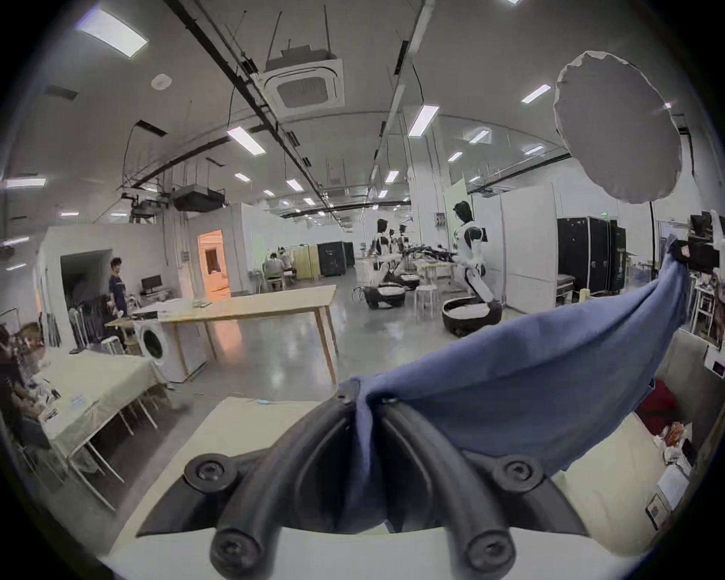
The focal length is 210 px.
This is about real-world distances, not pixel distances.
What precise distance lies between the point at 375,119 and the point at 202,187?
5.319 meters

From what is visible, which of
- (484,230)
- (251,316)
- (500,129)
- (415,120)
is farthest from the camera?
(500,129)

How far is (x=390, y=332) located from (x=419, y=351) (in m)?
0.647

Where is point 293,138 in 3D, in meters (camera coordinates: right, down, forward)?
(-2.187, -4.851, 5.495)

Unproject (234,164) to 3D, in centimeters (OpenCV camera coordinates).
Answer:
(-475.6, -469.8, 612.8)

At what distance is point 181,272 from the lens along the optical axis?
5361mm

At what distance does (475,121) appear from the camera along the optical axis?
4737 mm

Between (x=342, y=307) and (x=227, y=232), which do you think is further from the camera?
(x=227, y=232)

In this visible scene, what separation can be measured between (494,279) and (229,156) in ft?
27.803

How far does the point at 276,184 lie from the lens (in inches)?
298.80

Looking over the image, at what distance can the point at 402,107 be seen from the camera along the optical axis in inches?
176.47

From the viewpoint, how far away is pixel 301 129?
16.954 ft

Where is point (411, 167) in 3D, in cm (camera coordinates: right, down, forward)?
(132.5, -339.3, 519.2)

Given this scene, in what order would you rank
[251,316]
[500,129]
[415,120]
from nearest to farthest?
[251,316]
[415,120]
[500,129]

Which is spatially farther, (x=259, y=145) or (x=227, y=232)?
(x=227, y=232)

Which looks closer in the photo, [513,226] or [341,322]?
[513,226]

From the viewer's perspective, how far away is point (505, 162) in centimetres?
669.2

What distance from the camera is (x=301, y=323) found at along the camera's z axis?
3526 mm

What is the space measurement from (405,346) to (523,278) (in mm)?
1941

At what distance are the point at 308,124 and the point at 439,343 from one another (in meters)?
6.549

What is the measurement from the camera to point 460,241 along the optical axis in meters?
2.238

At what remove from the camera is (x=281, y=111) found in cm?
217.5

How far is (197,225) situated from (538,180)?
39.004ft
